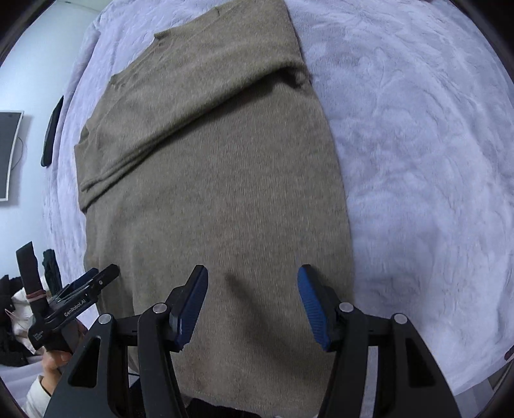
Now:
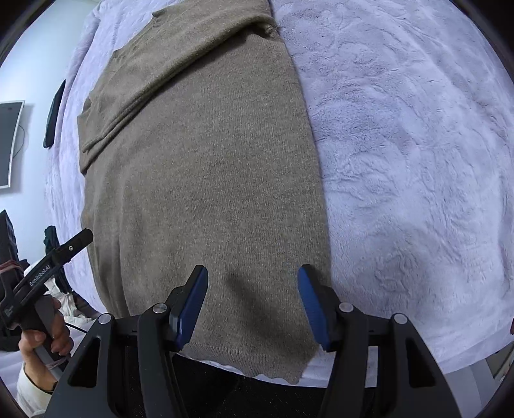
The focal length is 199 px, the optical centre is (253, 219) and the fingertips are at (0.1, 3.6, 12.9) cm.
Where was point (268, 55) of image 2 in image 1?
[302, 117]
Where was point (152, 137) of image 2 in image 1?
[161, 200]
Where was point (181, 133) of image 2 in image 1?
[197, 205]
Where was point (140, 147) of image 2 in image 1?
[148, 207]
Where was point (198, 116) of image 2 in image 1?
[217, 189]
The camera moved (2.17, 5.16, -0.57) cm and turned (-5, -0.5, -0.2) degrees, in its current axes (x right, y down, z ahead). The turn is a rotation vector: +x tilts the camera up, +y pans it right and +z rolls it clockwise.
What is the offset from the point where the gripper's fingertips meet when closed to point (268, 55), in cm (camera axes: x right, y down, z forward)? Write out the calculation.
Same point in image 1: (302, 117)
Lens distortion: too large to triangulate
Estimated depth: about 11.4 cm
Right of the camera: about 1.1 cm
Down from the camera: about -12.7 cm
From the fingertips = (right, down, depth) - fingertips = (1.1, -12.7, 11.4) - (0.1, 3.6, 12.9) = (1.0, -16.3, -1.5) cm
If I closed now, would that point be between the fingertips? no
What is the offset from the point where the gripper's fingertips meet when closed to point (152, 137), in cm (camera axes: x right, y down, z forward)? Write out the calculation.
Same point in image 1: (161, 200)
Lens distortion: too large to triangulate
Estimated depth: about 17.4 cm
Right of the camera: about -10.5 cm
Down from the camera: about -8.6 cm
From the fingertips = (right, down, depth) - fingertips = (-10.5, -8.6, 17.4) - (0.1, 3.6, 12.9) = (-10.6, -12.2, 4.5) cm
If I closed now, would that point be between the fingertips? no
